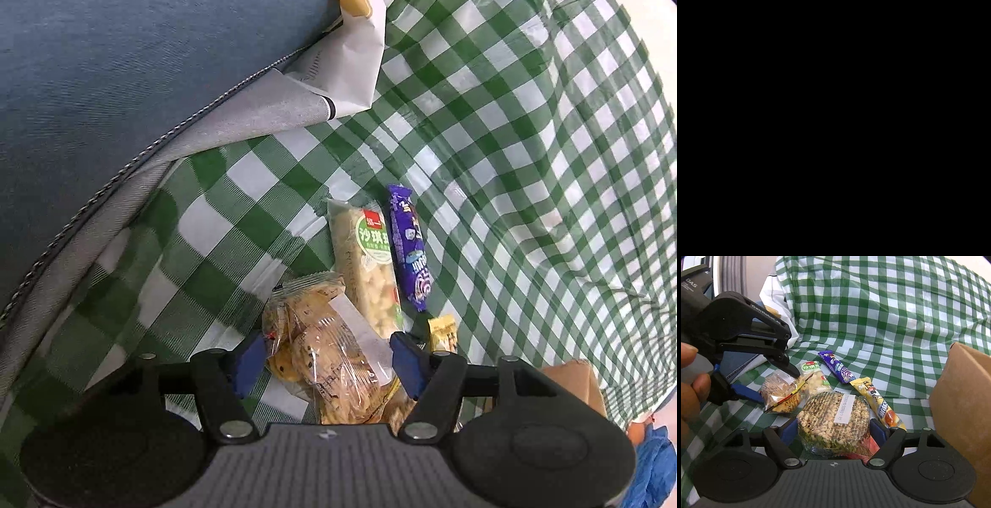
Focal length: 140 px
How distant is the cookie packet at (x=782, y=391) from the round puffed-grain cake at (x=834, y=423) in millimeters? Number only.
96

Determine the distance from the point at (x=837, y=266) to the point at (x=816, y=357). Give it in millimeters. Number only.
315

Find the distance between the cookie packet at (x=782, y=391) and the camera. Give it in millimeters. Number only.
182

